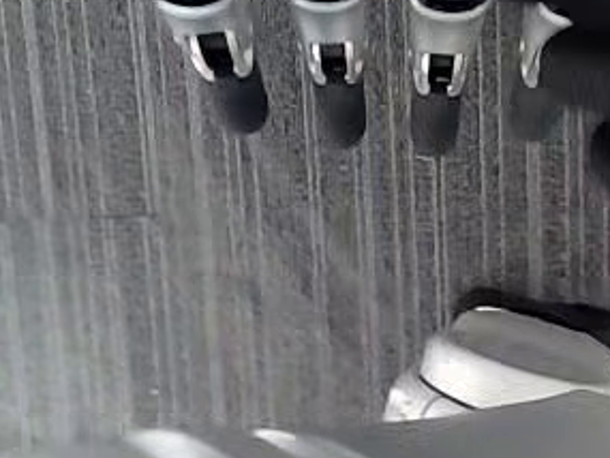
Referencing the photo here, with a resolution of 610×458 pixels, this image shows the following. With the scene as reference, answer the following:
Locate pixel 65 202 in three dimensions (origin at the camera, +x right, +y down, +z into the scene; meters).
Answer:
(-0.207, -0.021, 0.659)

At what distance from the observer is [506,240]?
535 millimetres

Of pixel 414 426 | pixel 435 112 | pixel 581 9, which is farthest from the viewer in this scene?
pixel 435 112

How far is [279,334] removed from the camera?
0.605m

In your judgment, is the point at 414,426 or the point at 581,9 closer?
the point at 581,9

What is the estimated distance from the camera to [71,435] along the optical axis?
2.216 ft

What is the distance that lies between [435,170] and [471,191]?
0.035m

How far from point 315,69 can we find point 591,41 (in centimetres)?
11.6

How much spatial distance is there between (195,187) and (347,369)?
20.7 cm

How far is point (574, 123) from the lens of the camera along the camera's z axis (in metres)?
0.512

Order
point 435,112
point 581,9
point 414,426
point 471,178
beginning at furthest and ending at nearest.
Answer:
point 471,178 > point 435,112 > point 414,426 > point 581,9

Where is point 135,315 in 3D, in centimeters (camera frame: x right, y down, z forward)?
(-14.8, 8.0, 64.7)

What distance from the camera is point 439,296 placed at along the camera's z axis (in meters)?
0.557

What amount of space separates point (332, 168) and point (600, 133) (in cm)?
52.1

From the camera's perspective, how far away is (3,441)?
0.698m

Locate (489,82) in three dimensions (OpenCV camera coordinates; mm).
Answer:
(153, -123, 550)

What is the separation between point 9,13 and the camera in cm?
66.3

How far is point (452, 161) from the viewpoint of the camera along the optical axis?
0.547 m

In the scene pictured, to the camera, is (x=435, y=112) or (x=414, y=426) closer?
(x=414, y=426)

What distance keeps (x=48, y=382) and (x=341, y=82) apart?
0.588 metres

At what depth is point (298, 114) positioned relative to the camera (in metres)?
0.589
